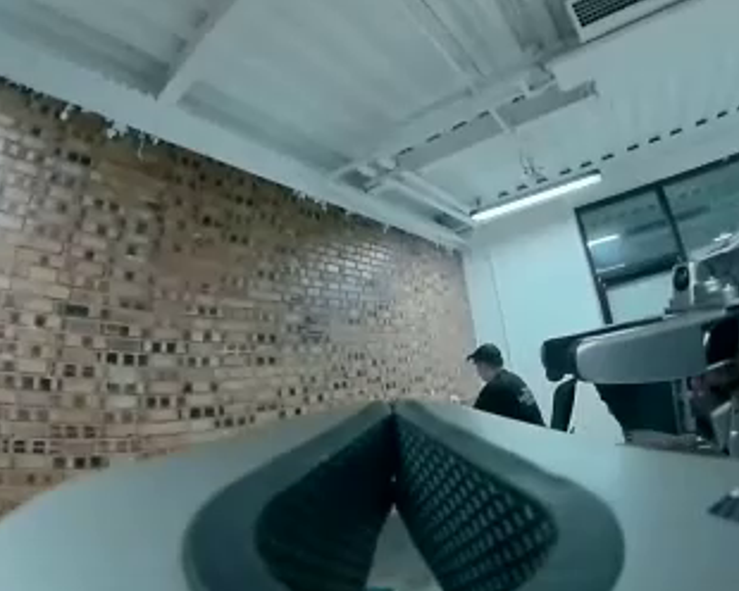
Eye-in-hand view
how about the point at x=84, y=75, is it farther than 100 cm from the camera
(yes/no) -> Yes
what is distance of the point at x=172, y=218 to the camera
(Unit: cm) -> 207.5 cm
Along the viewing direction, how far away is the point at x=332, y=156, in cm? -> 324.3 cm
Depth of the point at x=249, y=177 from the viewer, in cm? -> 256.3 cm
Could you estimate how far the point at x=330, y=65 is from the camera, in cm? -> 219.4 cm
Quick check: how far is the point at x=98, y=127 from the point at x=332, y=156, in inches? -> 78.9 in
